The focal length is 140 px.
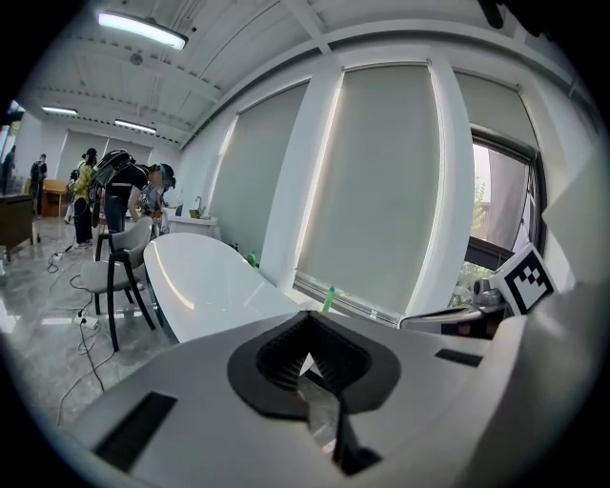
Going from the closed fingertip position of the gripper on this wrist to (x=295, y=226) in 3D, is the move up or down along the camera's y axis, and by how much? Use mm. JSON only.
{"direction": "up", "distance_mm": 142}

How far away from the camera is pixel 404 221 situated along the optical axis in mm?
617

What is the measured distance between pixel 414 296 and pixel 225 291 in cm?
111.0

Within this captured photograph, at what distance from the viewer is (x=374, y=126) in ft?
2.171

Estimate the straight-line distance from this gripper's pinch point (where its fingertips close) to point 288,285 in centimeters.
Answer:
73.9

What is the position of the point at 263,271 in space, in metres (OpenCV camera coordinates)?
(-0.259, 0.179, 0.868)

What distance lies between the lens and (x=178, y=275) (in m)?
0.699

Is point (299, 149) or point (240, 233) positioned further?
point (240, 233)

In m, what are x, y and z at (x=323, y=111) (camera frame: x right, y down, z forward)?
(0.115, -0.814, 0.710)

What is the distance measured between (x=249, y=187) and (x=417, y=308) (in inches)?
56.65

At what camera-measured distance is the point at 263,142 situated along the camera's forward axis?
42.78 inches

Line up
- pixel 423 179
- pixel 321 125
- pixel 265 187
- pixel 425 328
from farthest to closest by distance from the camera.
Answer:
pixel 265 187 → pixel 321 125 → pixel 423 179 → pixel 425 328

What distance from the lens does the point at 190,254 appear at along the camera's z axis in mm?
774

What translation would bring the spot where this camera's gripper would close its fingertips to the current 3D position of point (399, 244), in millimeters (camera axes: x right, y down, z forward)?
(453, -44, 518)

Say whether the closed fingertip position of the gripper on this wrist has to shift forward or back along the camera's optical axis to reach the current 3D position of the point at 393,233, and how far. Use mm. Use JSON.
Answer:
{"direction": "forward", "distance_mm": 532}

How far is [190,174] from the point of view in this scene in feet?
5.526

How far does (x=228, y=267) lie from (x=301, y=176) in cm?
74.1

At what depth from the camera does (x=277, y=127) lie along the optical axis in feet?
3.344

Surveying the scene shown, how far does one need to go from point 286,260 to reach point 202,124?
8.587 feet

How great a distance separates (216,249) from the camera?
35.41 inches

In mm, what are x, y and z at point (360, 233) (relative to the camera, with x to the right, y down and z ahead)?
(288, -44, 715)

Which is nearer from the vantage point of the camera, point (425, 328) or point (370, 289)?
point (425, 328)

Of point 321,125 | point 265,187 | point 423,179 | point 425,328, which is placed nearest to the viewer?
point 425,328

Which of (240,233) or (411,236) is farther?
(240,233)

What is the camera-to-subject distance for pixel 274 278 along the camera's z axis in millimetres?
826

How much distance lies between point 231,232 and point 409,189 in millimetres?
1366

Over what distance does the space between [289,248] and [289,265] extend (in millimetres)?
98
